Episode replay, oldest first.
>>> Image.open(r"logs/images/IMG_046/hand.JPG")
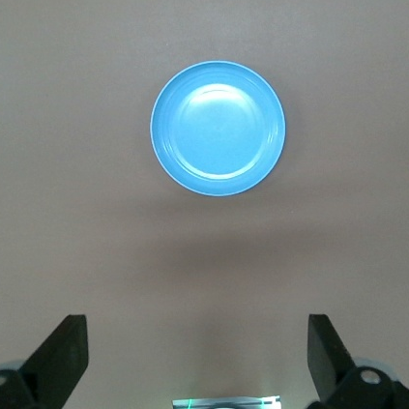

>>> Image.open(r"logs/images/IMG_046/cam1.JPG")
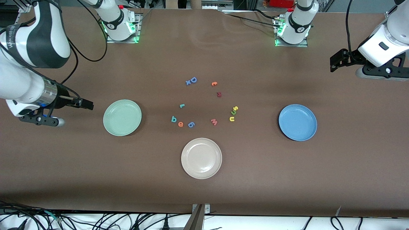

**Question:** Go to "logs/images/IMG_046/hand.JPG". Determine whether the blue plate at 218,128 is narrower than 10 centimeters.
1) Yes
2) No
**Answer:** 2) No

